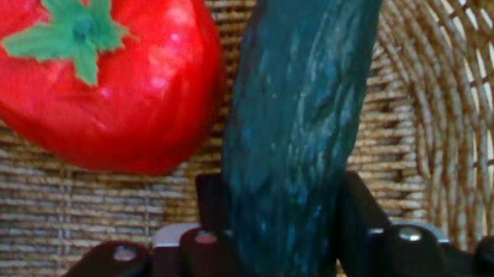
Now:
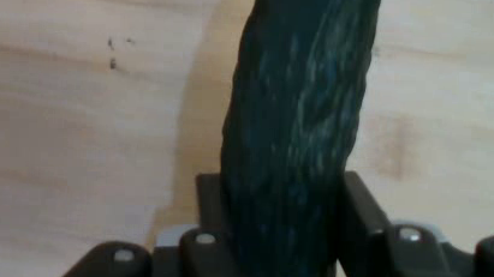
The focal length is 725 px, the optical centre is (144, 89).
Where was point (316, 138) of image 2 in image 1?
moved
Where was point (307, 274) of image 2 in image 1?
moved
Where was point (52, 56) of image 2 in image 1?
out of view
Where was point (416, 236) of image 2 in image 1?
on the gripper
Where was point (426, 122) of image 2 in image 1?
out of view
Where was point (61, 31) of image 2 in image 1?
out of view
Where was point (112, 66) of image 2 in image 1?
out of view
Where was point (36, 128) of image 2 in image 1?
out of view
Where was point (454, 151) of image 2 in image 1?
out of view
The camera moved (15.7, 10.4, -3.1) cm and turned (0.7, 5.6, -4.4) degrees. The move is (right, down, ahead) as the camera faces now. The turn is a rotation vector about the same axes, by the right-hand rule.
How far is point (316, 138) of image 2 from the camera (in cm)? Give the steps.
Match in image 1: it moved, so can't triangulate
Estimated depth ≈ 16.4 cm
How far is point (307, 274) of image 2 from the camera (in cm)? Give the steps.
Match in image 1: it moved, so can't triangulate
Estimated depth ≈ 17.1 cm
